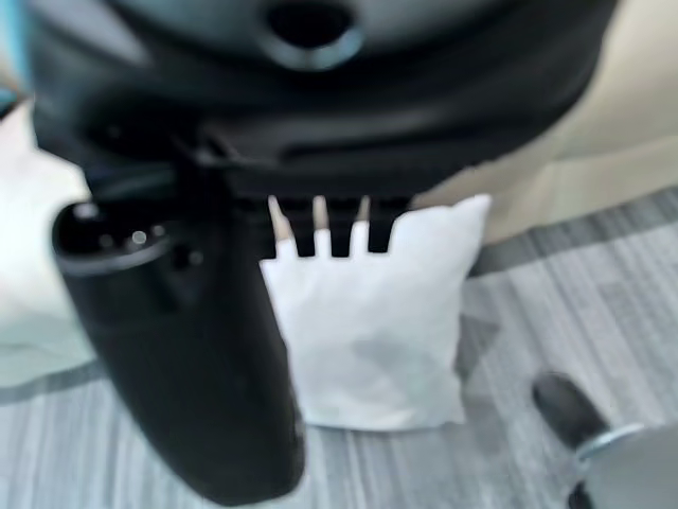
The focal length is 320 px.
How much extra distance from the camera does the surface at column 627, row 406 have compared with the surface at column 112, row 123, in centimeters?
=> 41.5 centimetres
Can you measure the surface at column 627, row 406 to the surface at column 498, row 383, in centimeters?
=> 17.3 centimetres
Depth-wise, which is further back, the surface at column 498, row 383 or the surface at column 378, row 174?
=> The surface at column 498, row 383
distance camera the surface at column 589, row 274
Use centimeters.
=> 54.9 centimetres
